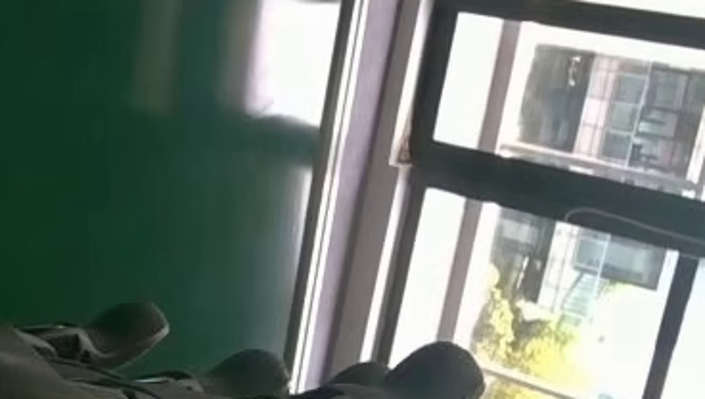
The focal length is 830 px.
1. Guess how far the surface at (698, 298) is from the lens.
225.3 cm.
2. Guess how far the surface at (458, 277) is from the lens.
250.0 cm.
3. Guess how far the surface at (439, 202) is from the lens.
250.6 cm.
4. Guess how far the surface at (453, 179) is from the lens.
245.9 cm.
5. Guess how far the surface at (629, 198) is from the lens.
228.4 cm.
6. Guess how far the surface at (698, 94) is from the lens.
220.8 cm.
